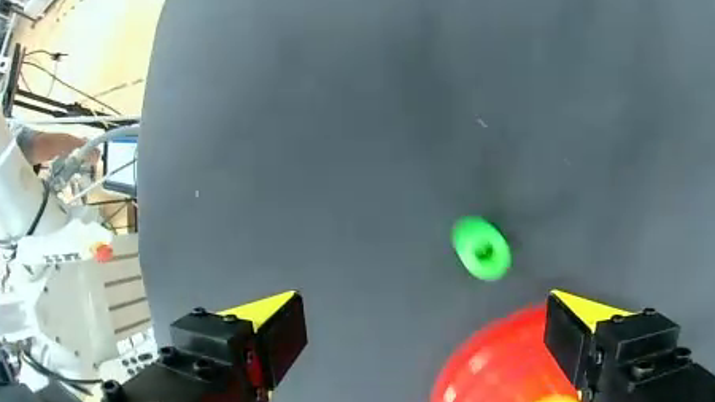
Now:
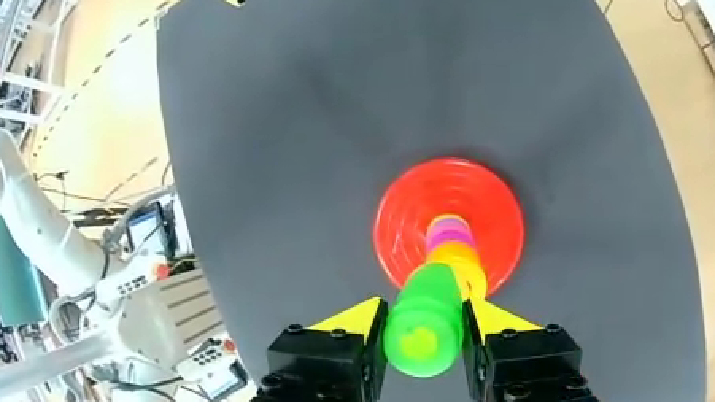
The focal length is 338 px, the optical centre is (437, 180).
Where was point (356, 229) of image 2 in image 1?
[410, 369]
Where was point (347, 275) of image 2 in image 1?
out of view
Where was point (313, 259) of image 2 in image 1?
[319, 379]
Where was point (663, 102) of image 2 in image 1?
out of view
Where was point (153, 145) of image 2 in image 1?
hidden
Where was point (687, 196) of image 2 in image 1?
hidden
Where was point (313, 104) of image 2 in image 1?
[407, 121]
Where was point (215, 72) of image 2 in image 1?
out of view
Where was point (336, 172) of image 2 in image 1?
[408, 268]
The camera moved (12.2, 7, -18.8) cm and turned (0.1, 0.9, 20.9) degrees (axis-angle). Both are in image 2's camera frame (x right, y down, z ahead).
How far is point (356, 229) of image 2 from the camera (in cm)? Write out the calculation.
Same point in image 1: (410, 369)
Lens distortion: too large to triangulate
Depth ≈ 39.2 cm
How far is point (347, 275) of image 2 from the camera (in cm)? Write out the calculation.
Same point in image 1: out of view, so can't triangulate
Depth ≈ 39.0 cm
